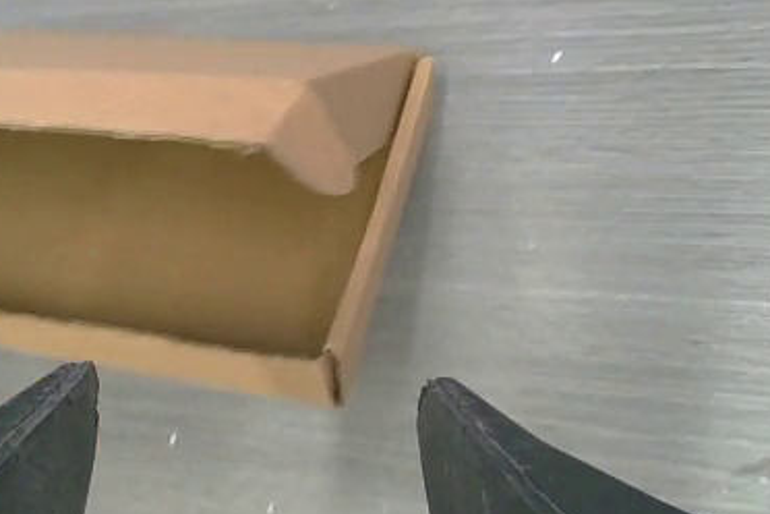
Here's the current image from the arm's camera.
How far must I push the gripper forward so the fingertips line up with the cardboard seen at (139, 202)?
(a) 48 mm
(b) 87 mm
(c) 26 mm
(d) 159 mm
(d)
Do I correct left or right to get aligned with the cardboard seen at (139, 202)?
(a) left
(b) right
(a)
